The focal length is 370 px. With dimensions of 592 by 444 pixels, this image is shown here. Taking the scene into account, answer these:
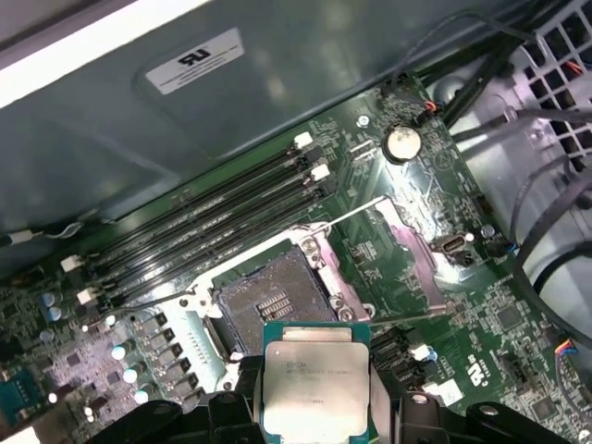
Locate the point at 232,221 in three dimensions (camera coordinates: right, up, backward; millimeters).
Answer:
(-37, 2, -219)

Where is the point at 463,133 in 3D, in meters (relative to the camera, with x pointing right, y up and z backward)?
(0.110, 0.060, -0.238)

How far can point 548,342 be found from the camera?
0.721ft

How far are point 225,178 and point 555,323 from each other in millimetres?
212

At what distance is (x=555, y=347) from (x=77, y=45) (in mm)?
269

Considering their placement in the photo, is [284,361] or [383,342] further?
[383,342]

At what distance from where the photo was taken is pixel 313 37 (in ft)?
0.44

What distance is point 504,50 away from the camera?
22.7cm

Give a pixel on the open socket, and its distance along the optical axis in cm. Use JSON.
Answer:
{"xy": [274, 296], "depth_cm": 21.7}

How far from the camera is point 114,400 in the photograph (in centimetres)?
21.7

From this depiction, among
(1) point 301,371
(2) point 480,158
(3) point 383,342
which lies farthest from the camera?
(2) point 480,158

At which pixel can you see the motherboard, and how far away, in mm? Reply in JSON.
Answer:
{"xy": [499, 314], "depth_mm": 220}

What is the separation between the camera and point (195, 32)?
98mm

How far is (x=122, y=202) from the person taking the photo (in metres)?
0.21

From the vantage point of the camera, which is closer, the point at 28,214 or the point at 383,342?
the point at 28,214

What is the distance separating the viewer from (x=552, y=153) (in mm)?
236

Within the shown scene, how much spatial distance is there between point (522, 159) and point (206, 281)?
0.22 m

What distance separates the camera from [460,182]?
0.22 meters

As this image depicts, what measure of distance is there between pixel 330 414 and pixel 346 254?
95mm
